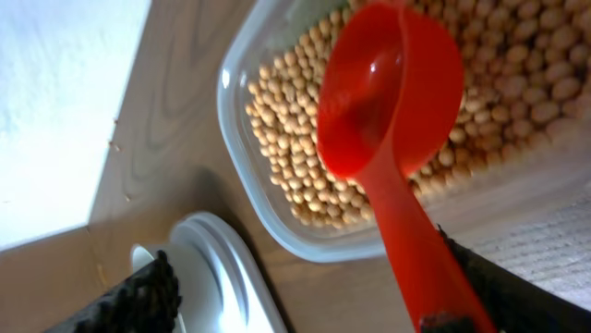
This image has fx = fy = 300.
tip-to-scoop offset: right 0.037 meters / up 0.052 meters / forward 0.043 meters
